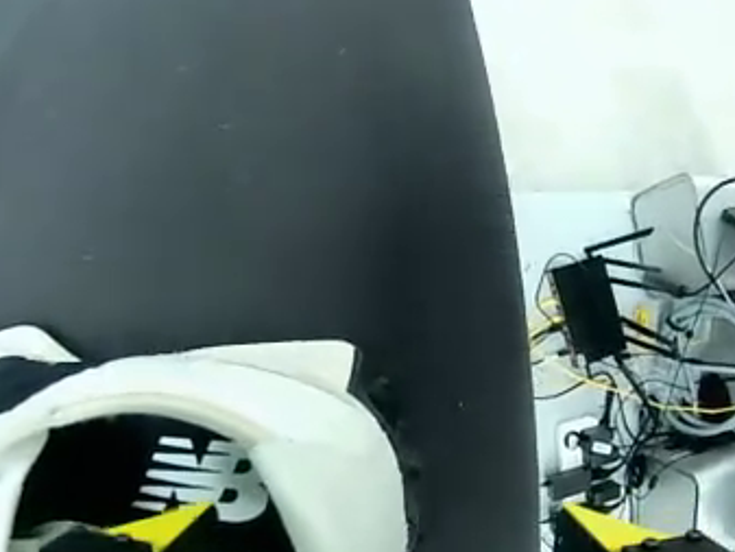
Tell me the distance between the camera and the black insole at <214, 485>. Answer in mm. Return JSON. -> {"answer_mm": 126}
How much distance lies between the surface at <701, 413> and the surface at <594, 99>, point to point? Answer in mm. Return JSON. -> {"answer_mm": 814}
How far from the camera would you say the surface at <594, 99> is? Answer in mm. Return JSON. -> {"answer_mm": 1049}
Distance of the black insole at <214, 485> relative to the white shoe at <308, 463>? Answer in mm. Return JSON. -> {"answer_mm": 61}
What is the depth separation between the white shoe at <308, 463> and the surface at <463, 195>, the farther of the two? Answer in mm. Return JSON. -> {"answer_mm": 113}
